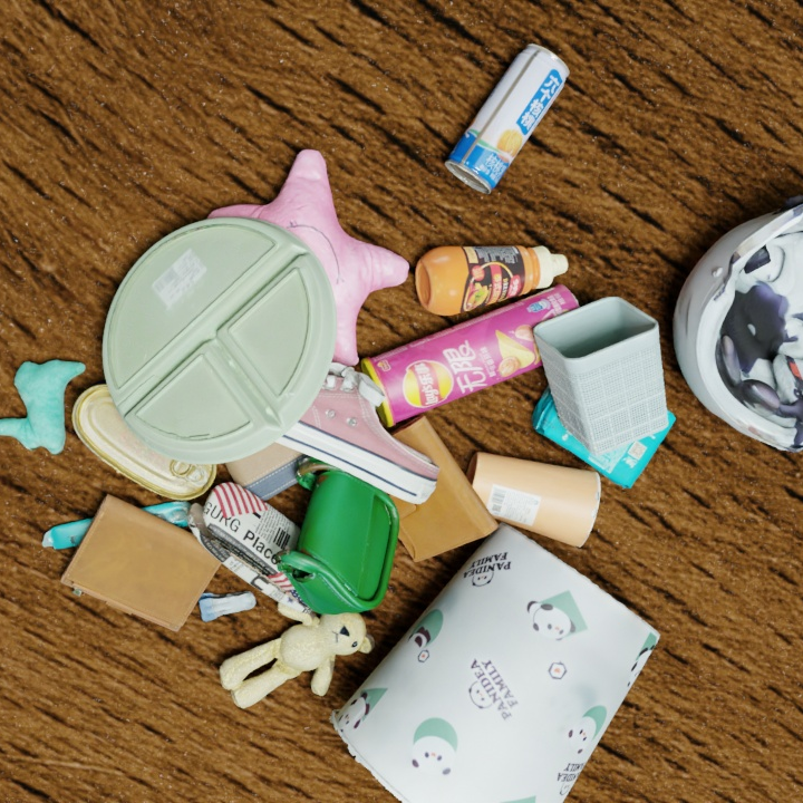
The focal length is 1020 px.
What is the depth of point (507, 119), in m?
0.943
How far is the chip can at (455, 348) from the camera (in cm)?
99.3
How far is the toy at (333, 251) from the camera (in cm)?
95.7
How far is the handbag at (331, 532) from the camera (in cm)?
97.0
